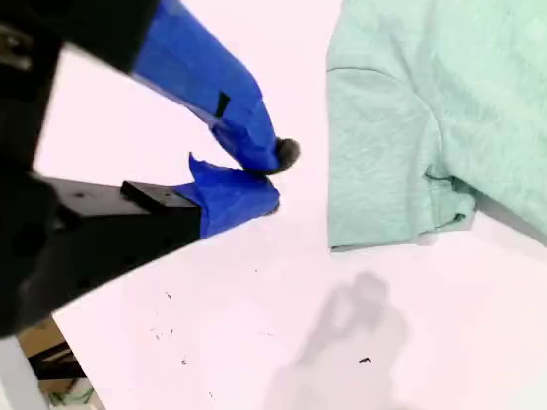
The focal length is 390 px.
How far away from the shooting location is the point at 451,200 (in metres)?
0.14

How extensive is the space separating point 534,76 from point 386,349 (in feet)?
0.36

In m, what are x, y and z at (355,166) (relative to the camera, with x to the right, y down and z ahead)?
(0.036, -0.017, 0.168)

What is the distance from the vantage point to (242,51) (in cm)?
23.5

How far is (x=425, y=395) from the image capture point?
13.3cm

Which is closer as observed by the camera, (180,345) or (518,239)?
(518,239)

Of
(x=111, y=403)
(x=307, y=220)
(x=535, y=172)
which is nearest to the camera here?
(x=535, y=172)

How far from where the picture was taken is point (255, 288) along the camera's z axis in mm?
197

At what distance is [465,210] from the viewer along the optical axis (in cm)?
13.5

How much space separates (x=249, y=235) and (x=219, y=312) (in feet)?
0.15

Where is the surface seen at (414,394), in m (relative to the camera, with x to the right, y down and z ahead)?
(0.051, 0.069, 0.136)

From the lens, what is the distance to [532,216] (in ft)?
0.40

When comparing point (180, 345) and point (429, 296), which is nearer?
point (429, 296)

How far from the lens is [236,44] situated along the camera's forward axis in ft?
0.79

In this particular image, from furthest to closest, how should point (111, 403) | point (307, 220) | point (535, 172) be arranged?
point (111, 403) > point (307, 220) > point (535, 172)

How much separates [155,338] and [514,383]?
0.20m

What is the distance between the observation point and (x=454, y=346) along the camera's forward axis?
131mm

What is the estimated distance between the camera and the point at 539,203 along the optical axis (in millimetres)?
120

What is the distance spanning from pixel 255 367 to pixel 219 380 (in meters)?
0.03

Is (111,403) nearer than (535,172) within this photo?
No

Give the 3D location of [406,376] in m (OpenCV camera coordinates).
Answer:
(0.049, 0.064, 0.139)

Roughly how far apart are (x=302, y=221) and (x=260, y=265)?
33mm
